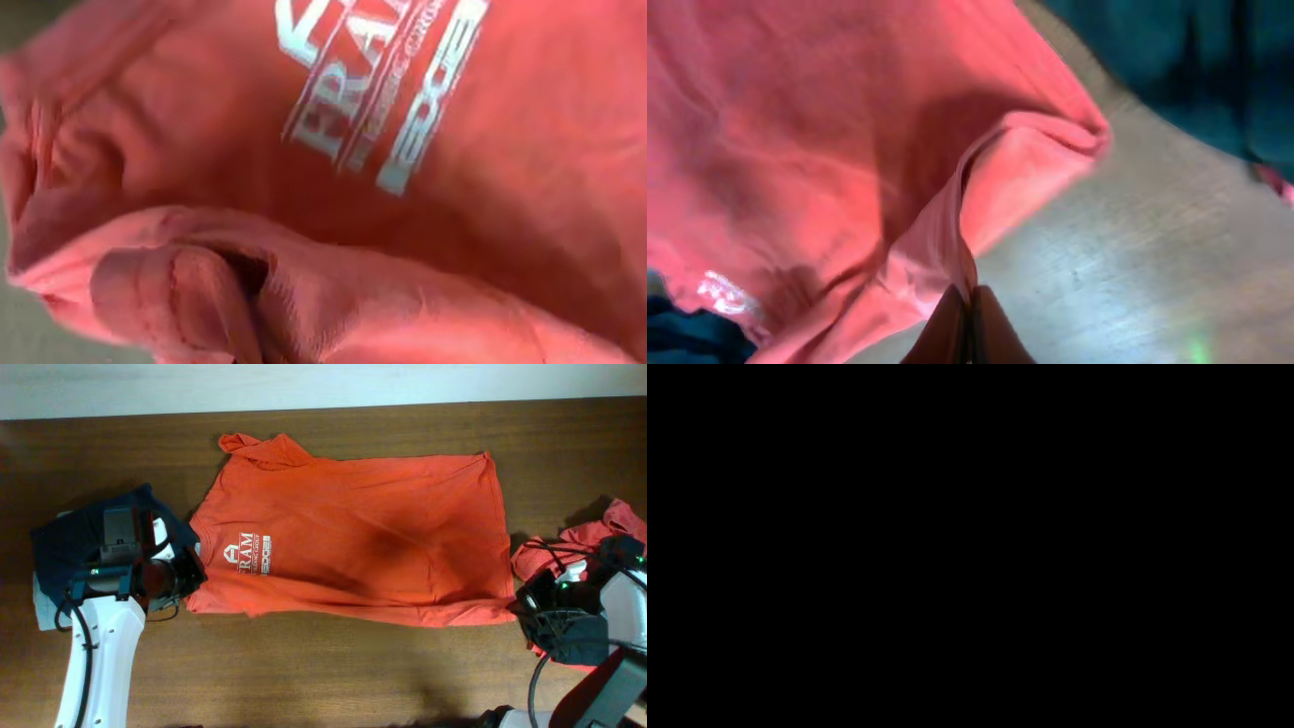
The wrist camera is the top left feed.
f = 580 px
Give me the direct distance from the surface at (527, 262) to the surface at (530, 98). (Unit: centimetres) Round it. Around 9 centimetres, point to point.
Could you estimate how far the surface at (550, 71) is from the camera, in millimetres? Roughly 291 millimetres from the viewpoint.
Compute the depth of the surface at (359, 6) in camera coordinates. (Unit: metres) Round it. Around 0.24 metres.
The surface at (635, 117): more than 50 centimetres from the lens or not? no
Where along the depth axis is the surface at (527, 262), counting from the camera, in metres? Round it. 0.31 metres from the camera.
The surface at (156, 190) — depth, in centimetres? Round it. The surface at (156, 190) sits about 22 centimetres away.
